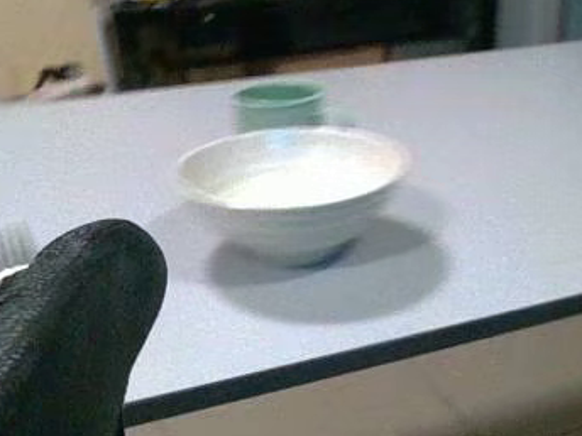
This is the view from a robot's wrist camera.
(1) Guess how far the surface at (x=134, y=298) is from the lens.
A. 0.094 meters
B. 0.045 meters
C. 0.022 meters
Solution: A.
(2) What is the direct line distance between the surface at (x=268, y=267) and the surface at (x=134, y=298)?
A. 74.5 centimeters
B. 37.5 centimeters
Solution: B.
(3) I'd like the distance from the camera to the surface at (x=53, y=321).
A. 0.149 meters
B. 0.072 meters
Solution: B.
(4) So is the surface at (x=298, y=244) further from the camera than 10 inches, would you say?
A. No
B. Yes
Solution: B.
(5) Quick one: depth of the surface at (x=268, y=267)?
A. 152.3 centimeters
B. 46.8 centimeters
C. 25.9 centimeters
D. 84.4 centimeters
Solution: B.
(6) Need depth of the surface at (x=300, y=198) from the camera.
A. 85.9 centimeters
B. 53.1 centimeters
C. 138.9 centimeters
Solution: B.
